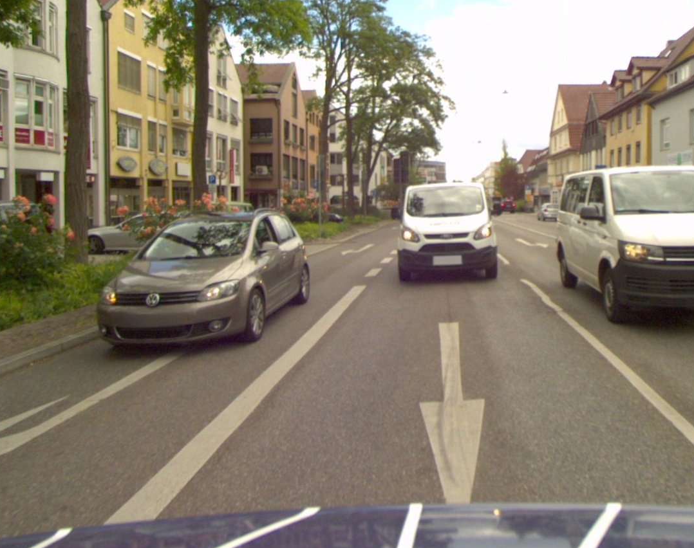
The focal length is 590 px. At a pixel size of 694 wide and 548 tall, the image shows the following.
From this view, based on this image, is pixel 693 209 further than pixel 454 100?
No

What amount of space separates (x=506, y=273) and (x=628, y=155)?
1403 inches

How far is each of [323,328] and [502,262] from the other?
821cm

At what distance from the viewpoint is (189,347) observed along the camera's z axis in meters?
6.53

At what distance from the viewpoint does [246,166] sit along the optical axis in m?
52.5

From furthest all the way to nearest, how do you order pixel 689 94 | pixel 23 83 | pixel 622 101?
pixel 622 101 > pixel 689 94 > pixel 23 83

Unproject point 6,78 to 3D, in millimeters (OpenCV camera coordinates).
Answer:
(-13320, -7917, 24572)

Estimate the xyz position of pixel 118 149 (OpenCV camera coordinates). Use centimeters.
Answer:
(-1200, -683, 3283)

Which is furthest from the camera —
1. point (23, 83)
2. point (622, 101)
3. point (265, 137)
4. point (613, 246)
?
point (265, 137)

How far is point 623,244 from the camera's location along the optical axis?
6.26 m

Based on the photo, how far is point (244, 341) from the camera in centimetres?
695

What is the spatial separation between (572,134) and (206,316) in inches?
2421

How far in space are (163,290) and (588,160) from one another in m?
55.1

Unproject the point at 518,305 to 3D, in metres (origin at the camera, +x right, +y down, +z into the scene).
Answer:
(2.71, 0.47, 8.87)

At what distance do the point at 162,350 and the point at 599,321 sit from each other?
5.35 metres

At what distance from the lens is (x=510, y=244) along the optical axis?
844 inches

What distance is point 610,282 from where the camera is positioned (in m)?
6.64

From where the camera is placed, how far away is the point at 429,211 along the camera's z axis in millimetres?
12738

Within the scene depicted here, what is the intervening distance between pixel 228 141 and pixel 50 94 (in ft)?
74.1

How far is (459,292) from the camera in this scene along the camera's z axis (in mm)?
10384

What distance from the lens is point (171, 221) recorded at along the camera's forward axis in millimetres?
14524

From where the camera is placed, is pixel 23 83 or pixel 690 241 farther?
pixel 23 83
